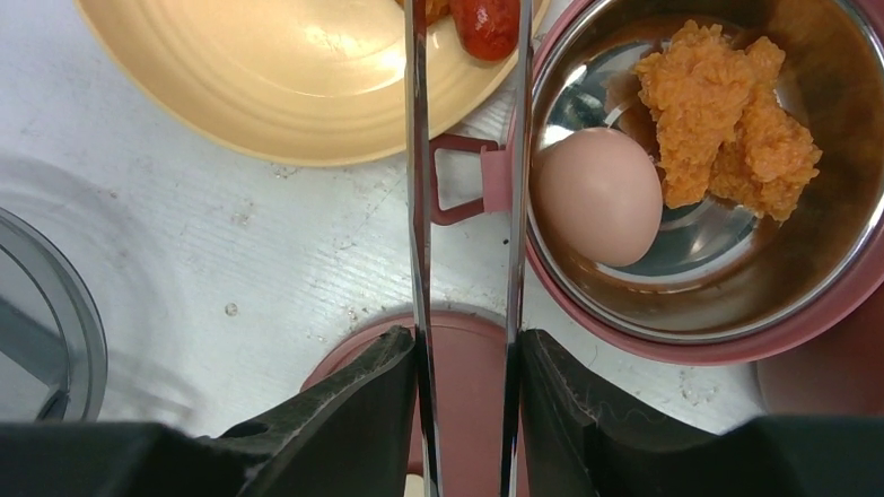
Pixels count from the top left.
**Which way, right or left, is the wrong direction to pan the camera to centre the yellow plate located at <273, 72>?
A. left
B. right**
B

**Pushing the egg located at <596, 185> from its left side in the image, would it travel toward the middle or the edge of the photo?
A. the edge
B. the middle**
A

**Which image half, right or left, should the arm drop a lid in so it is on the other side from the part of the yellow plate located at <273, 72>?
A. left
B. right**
B

